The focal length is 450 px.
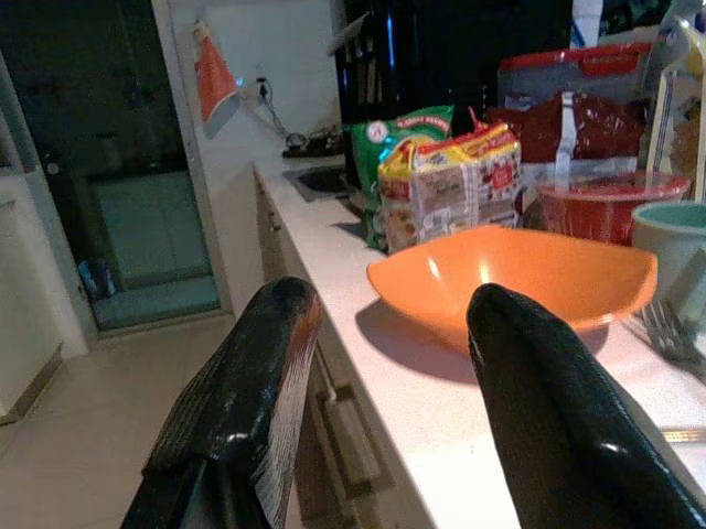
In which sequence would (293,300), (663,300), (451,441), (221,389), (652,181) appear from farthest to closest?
1. (652,181)
2. (663,300)
3. (451,441)
4. (293,300)
5. (221,389)

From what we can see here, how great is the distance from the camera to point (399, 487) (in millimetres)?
257

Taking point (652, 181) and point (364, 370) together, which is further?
point (652, 181)

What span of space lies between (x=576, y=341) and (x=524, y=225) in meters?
0.463

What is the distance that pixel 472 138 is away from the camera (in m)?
0.503

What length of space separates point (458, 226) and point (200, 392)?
44.5cm

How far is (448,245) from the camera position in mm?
418

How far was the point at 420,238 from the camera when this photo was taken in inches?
18.80

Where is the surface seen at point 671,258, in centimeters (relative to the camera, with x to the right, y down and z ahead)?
(22.1, -0.5, 31.5)

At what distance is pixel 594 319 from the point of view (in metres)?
0.256

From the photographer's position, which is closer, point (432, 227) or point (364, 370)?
point (364, 370)

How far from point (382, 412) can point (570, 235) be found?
26.8 centimetres

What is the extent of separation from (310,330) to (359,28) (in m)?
0.640

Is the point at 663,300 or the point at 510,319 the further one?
the point at 663,300

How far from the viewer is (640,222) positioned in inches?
13.13

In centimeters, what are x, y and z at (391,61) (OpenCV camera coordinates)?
(4.5, -27.2, 59.9)

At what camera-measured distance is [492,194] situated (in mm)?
487

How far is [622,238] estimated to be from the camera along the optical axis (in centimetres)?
40.2

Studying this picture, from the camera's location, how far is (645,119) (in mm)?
497

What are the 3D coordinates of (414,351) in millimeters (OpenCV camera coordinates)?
(44, 67, 350)

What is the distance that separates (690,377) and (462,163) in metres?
0.276

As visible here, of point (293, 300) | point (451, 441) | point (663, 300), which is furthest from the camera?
point (663, 300)

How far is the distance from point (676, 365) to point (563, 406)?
30.0 cm
